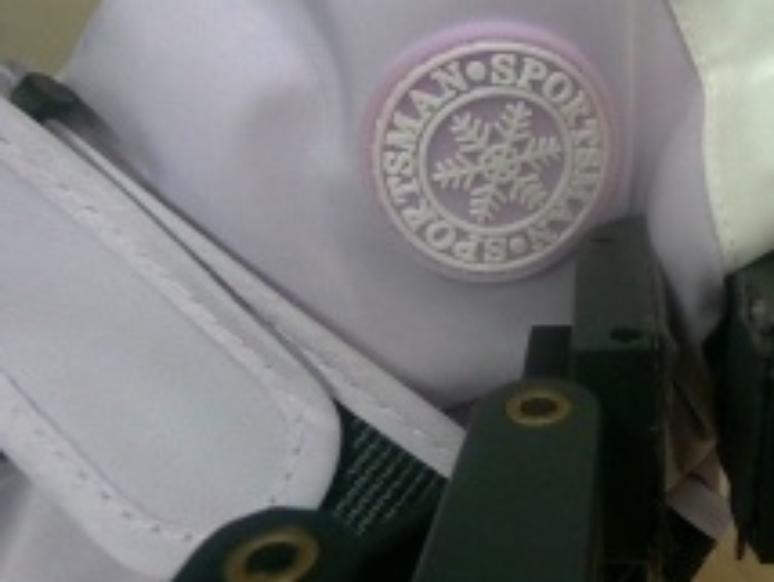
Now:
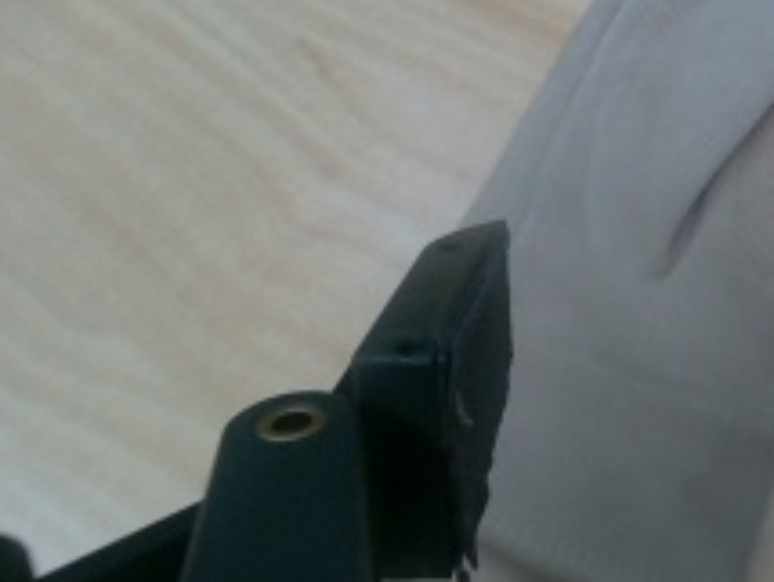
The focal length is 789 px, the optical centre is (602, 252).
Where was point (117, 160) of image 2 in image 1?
hidden
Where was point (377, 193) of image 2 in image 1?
out of view
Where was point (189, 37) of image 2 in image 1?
out of view
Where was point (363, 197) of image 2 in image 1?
out of view
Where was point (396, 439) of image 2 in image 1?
on the gripper
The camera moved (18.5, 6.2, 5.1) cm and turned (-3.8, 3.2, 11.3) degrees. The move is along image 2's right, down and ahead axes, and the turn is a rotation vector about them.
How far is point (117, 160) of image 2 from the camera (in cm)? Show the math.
In image 1: hidden, so can't triangulate
Estimated depth ≈ 21.5 cm
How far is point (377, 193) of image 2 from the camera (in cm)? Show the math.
In image 1: out of view, so can't triangulate
Estimated depth ≈ 20.5 cm
